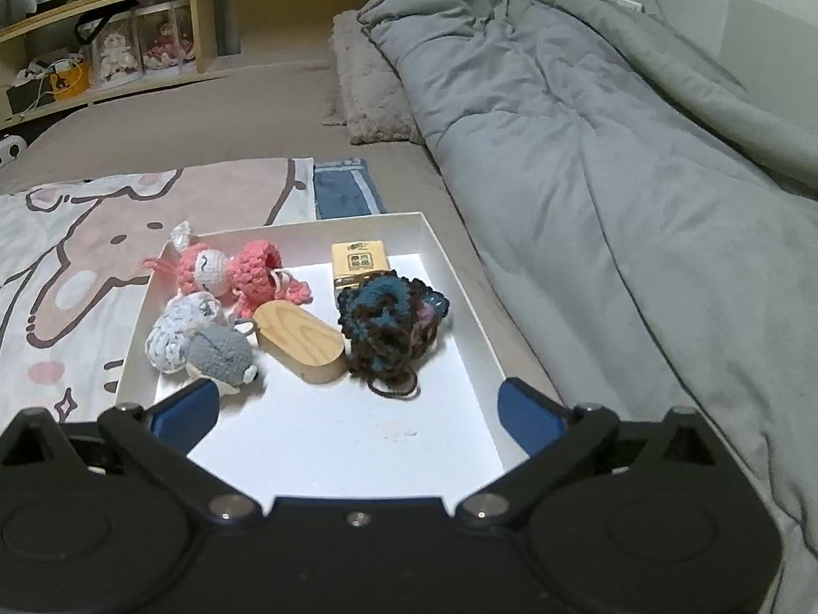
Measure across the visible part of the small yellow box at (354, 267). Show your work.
True span ≈ 5.1 cm
Edges: (332, 269), (388, 264)
Span in pixels = √((388 − 332)² + (269 − 264)²) = 56 px
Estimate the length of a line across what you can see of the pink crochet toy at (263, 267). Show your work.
True span ≈ 5.4 cm
Edges: (257, 240), (272, 299)
Span in pixels = √((272 − 257)² + (299 − 240)²) = 61 px
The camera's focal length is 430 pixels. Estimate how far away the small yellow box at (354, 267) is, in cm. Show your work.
Distance = focal length × true span / span in pixels = 430 × 5.1 / 56 = 39.2 cm
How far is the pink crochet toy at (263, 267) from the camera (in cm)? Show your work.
Distance = focal length × true span / span in pixels = 430 × 5.4 / 61 = 38.1 cm
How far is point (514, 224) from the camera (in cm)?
42.1
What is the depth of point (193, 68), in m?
1.002
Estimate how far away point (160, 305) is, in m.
0.364
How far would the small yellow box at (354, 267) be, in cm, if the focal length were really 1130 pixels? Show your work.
Distance = focal length × true span / span in pixels = 1130 × 5.1 / 56 = 102.9 cm
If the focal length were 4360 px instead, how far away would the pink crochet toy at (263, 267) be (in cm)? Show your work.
Distance = focal length × true span / span in pixels = 4360 × 5.4 / 61 = 386.0 cm
